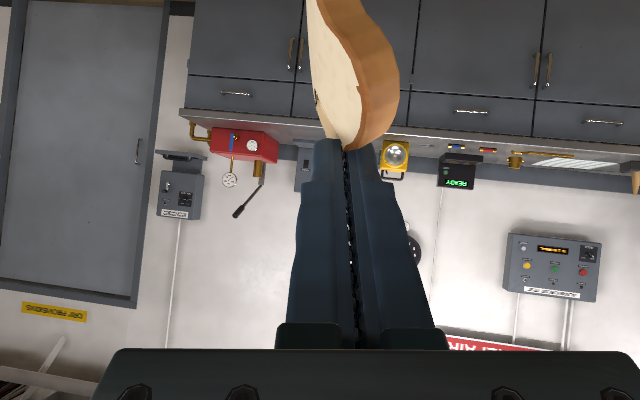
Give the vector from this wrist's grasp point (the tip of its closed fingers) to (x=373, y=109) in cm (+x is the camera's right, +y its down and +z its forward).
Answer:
(0.7, -1.0, -4.4)

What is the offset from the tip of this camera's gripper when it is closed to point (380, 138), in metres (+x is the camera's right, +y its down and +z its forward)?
(0.289, -0.285, 1.791)

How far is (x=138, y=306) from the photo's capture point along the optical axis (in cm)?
267.6

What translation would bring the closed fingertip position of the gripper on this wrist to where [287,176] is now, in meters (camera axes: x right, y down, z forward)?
(-0.220, -0.134, 2.398)

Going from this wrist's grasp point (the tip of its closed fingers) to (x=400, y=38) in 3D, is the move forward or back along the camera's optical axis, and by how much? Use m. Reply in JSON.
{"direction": "forward", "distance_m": 1.671}

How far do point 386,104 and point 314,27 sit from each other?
1.52 inches

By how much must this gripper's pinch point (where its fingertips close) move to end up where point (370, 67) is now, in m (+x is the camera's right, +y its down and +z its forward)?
(0.005, -0.021, -0.050)

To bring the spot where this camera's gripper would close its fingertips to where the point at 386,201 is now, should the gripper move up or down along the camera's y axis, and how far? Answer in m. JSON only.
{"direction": "down", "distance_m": 0.019}

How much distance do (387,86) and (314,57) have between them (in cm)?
3.7

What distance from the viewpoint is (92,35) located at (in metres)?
2.83

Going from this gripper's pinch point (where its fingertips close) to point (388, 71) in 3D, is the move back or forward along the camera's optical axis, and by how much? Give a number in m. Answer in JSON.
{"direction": "back", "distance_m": 0.048}

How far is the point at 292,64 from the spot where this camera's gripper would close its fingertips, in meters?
1.85

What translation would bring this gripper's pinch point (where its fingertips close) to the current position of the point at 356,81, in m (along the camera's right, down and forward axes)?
(0.002, -0.018, -0.046)

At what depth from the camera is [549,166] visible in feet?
7.41

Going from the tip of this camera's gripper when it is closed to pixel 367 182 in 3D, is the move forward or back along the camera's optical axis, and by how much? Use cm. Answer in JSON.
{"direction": "back", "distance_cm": 3.9}

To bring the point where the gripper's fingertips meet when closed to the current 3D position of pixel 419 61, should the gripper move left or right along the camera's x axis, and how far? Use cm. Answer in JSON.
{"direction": "right", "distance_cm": 44.8}

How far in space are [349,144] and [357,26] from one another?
4.1cm

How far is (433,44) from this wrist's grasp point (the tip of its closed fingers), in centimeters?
186.4

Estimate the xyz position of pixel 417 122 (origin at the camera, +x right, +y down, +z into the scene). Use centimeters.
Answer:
(44.8, -35.6, 182.4)

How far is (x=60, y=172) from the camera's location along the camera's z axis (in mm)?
2840
